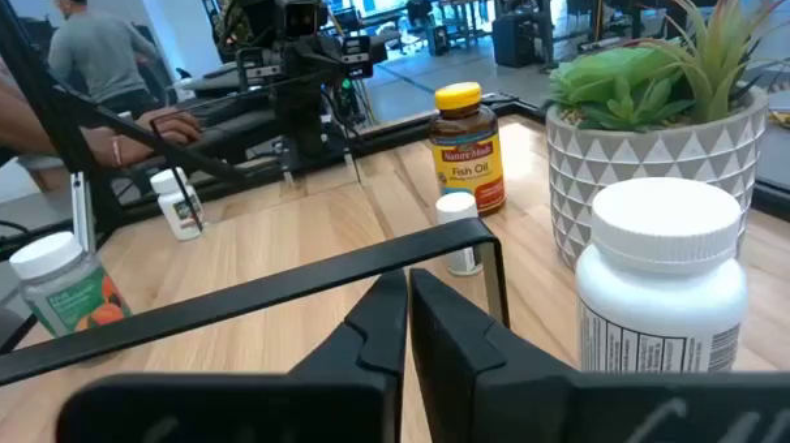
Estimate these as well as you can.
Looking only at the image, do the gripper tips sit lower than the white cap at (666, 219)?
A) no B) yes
B)

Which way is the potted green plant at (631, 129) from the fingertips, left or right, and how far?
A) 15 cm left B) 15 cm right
B)

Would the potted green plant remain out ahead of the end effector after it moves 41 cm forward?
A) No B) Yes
A)

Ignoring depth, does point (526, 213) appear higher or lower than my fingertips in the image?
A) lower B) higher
B)

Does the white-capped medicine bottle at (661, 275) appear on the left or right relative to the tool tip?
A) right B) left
A)

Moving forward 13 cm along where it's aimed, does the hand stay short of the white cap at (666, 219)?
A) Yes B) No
B)

